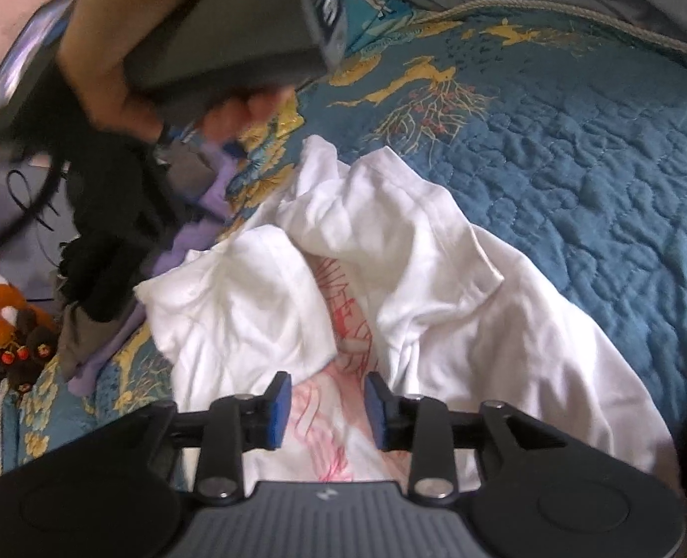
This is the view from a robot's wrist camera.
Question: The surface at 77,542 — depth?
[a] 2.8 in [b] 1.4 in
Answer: [b]

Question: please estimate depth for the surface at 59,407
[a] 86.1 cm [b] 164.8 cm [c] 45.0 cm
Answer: [c]

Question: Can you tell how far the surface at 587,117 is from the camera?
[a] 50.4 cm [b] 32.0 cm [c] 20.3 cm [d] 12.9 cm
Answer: [c]

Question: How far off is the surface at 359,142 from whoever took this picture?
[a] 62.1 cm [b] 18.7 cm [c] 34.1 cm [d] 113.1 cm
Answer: [c]

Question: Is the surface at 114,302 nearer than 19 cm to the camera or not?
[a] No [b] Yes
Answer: [a]

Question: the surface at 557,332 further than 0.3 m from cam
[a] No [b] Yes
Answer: [a]

